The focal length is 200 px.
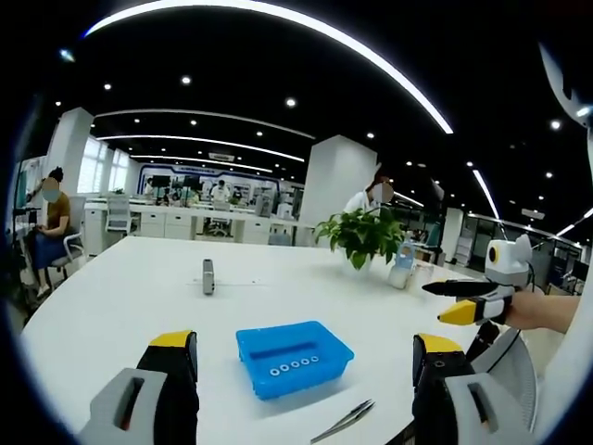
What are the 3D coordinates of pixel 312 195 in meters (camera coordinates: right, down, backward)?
(0.092, -0.853, -3.633)

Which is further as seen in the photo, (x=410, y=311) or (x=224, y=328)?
(x=410, y=311)

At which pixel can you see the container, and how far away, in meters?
[295, 357], 0.313 meters

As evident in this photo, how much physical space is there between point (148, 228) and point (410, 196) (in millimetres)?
5887

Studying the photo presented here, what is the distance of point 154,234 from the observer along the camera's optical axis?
203.1cm

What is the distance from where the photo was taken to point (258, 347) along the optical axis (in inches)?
11.98

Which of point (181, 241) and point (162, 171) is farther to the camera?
point (162, 171)

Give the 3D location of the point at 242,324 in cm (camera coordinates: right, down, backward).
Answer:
(-14.5, 18.7, -38.6)

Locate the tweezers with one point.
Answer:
[344, 421]

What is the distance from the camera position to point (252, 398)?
20.4cm

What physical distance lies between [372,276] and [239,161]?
17.415 ft

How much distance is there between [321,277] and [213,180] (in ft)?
17.708

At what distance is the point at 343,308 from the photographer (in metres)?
0.549

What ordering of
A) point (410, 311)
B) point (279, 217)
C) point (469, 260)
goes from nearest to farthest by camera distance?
1. point (410, 311)
2. point (279, 217)
3. point (469, 260)

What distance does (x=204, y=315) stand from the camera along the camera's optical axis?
1.237ft

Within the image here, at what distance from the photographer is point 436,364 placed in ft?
0.202

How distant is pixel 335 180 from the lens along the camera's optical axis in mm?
3101

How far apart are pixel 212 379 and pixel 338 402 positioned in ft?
0.640

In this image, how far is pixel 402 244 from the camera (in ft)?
2.554
